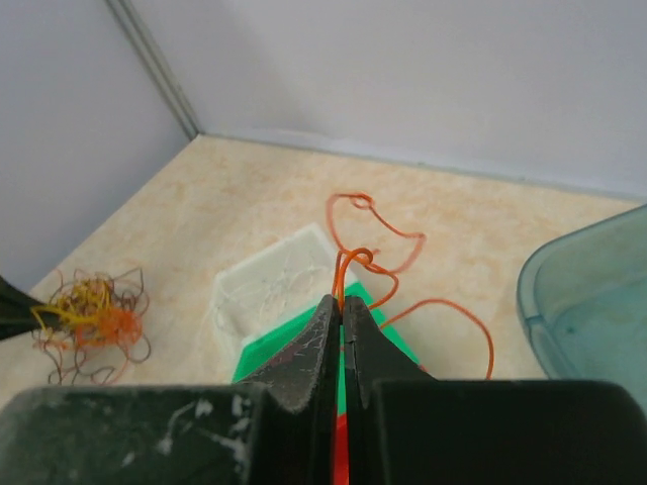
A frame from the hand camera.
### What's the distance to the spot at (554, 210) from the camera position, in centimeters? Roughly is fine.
Looks like 56 centimeters.

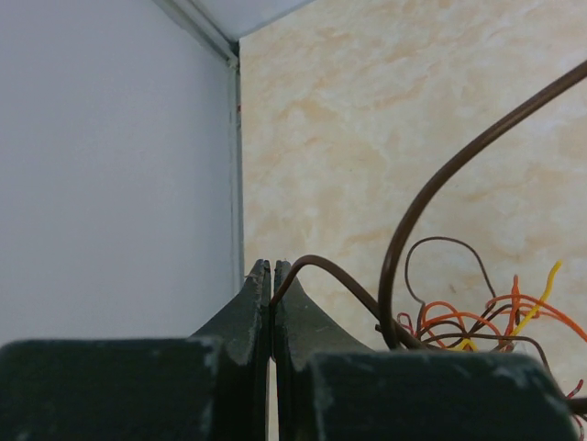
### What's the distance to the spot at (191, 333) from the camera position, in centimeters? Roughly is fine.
Looks like 42 centimeters.

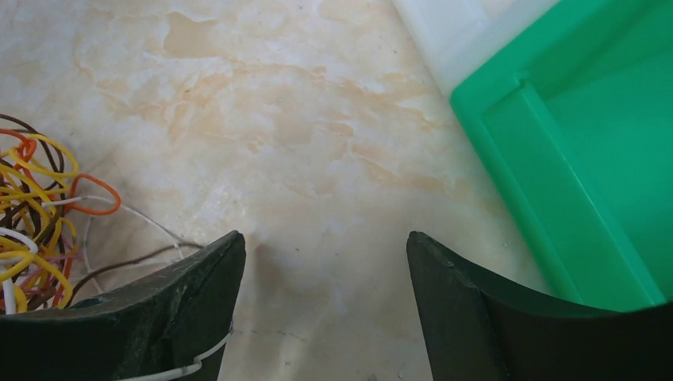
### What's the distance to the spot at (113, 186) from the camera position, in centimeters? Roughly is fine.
Looks like 17 centimeters.

